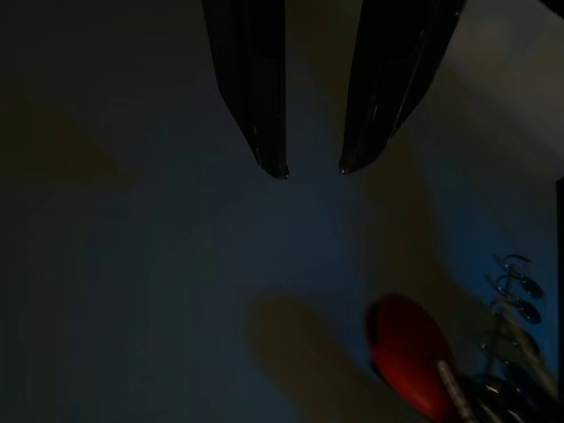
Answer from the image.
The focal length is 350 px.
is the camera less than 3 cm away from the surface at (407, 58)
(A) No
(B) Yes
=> A
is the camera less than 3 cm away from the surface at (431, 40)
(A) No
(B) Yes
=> A
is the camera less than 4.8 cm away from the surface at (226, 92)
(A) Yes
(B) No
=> B
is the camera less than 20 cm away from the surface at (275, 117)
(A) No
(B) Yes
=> B
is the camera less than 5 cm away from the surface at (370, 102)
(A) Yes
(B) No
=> B
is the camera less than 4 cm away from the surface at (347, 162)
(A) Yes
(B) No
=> B
